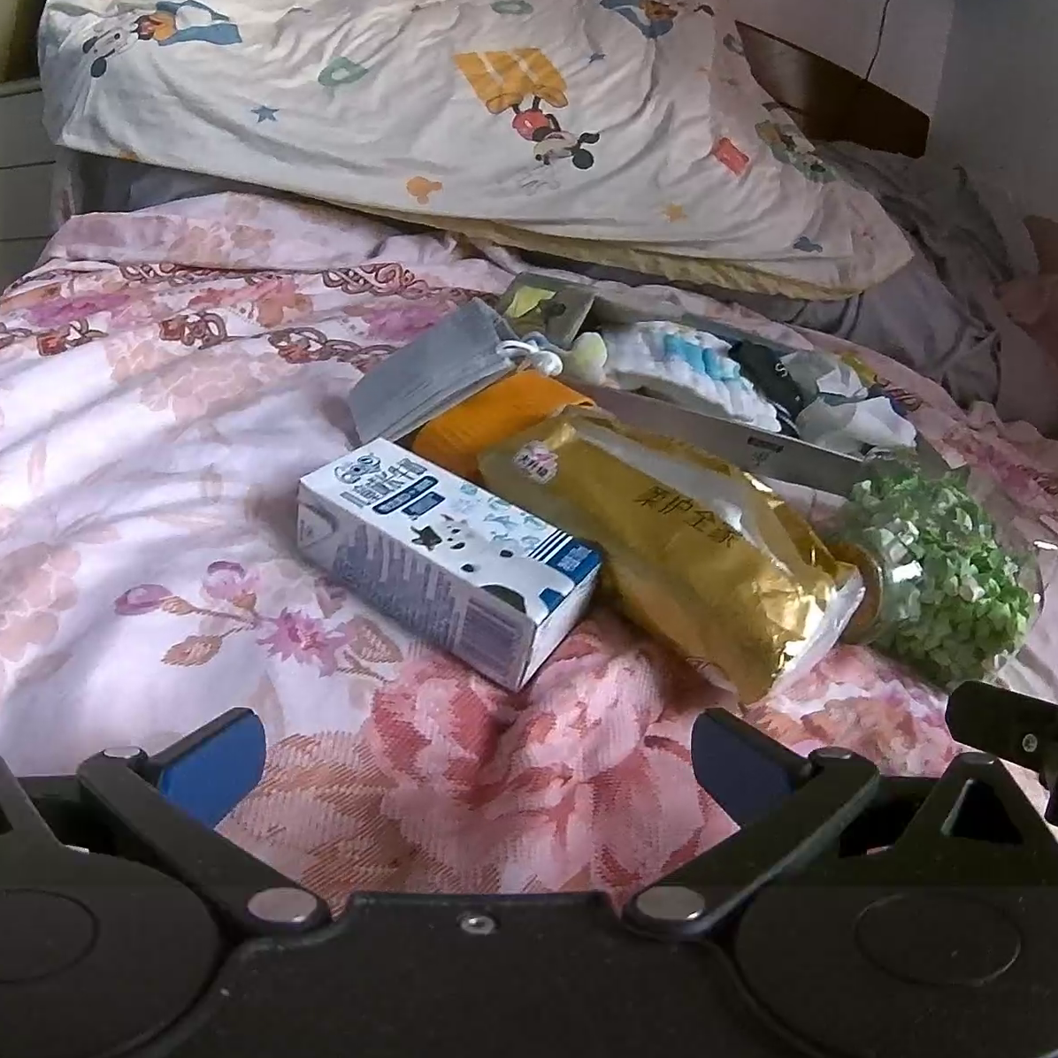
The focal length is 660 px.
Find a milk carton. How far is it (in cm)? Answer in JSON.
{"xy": [444, 555], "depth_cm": 23.7}
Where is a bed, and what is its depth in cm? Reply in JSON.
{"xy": [27, 494], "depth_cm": 24.7}
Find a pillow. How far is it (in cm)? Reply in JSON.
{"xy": [471, 95], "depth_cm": 56.2}
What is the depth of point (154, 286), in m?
0.50
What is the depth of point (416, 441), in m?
0.33
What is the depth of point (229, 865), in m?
0.07
